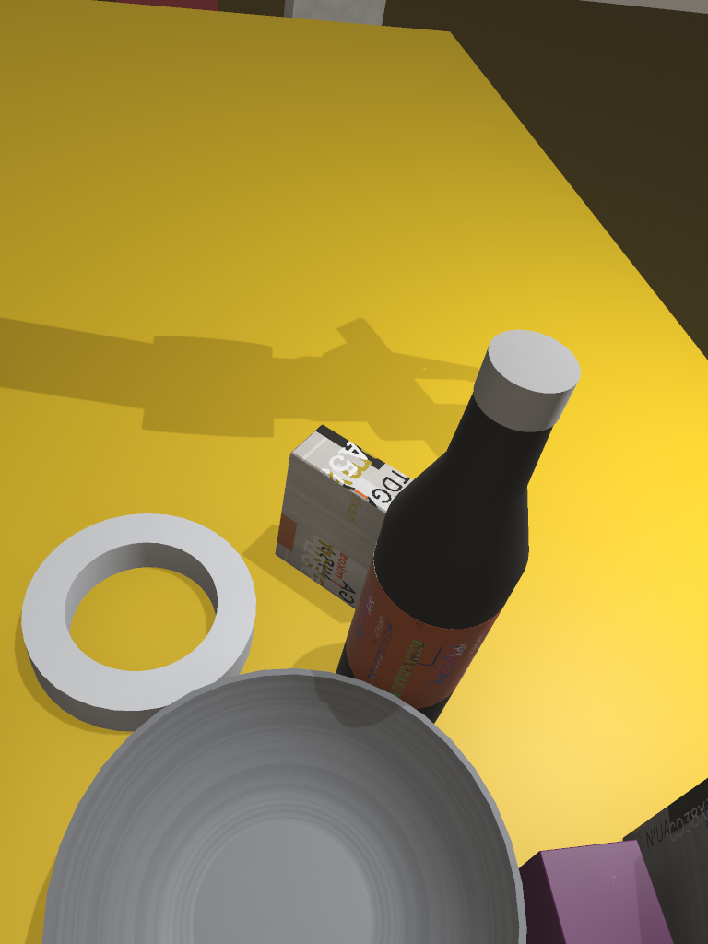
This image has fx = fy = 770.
What's the camera's distance to the box at [335, 511]?
Answer:
396 millimeters
What is the depth value of the bottle at [459, 530]?
Answer:
278 millimeters
Depth reading at the spot at [239, 935]?
Answer:
323 millimeters
How far back from the lens is the spot at [236, 754]?
Answer:
355 millimeters
I need the actual distance from the bottle at [459, 530] to the box at [335, 511], not the on-screen one.
Answer:
128 millimeters
What depth would a depth sensor at the camera report for the spot at [203, 248]?
Answer:
648 millimeters
